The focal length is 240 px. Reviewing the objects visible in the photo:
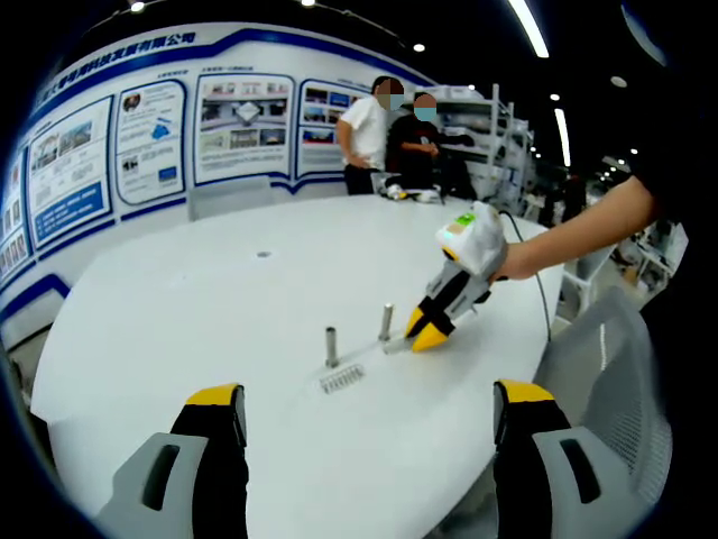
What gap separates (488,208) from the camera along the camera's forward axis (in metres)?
0.226

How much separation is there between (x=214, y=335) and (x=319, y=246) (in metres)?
0.380

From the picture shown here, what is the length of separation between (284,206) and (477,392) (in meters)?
1.093

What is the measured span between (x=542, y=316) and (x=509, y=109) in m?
2.670

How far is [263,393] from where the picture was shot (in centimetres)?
23.2

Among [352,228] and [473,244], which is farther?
[352,228]

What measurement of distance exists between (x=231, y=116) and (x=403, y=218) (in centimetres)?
185.4

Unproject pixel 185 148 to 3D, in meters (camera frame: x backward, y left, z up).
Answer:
(-1.367, 1.512, 1.067)

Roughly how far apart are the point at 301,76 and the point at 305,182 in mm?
1179

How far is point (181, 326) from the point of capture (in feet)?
0.989

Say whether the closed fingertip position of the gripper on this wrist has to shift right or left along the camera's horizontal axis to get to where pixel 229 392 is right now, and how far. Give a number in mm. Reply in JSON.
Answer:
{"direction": "left", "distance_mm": 64}

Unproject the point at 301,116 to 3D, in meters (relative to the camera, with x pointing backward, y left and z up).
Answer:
(-1.934, 0.636, 1.588)

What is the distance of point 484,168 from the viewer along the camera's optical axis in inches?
83.85

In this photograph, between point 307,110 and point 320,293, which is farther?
point 307,110

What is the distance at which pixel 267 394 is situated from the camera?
0.760 ft

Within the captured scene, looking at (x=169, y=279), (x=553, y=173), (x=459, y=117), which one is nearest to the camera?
(x=169, y=279)

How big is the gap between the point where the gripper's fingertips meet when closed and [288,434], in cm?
15.0

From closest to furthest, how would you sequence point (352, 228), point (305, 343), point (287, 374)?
point (287, 374) < point (305, 343) < point (352, 228)

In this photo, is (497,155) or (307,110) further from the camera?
(497,155)

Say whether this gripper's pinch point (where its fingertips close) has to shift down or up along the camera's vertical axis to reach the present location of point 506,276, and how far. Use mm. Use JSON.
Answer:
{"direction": "up", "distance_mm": 56}

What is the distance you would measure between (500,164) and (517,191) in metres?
0.748

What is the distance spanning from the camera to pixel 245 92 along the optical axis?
1462mm

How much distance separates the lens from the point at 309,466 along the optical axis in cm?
16.4

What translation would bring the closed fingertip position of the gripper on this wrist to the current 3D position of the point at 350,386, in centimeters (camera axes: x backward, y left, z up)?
(-14.0, 2.0, -7.1)

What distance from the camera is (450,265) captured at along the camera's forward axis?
319 millimetres

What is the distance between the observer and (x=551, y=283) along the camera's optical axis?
1.726 feet

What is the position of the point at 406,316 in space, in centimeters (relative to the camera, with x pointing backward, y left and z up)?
(-38.3, -6.9, -6.7)
